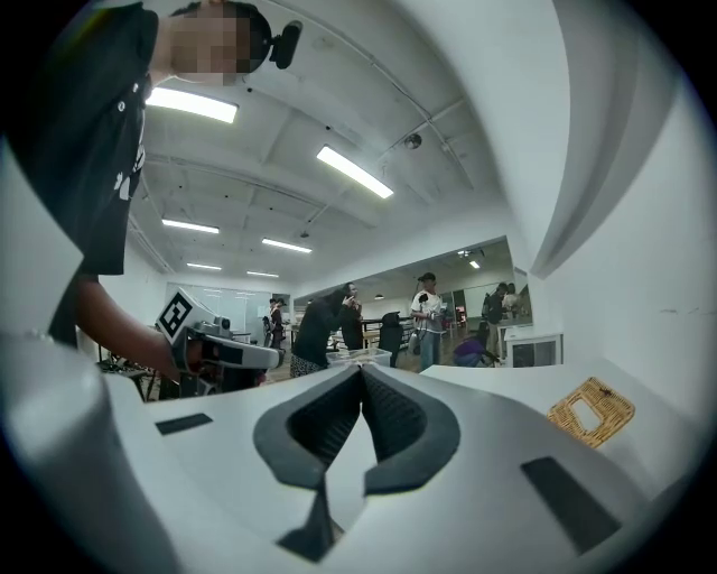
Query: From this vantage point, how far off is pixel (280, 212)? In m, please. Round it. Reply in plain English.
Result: Close to 3.7 m.
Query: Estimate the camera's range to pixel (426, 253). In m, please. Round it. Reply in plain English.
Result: Somewhere near 3.1 m.
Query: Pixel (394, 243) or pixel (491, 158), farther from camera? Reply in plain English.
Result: I think pixel (394, 243).
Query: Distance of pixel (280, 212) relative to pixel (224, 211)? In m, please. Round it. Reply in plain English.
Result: Estimated: 1.4 m.
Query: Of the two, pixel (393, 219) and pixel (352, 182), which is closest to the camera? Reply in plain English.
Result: Pixel (352, 182) is closest.
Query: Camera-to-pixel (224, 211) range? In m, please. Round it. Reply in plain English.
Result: Approximately 3.3 m.
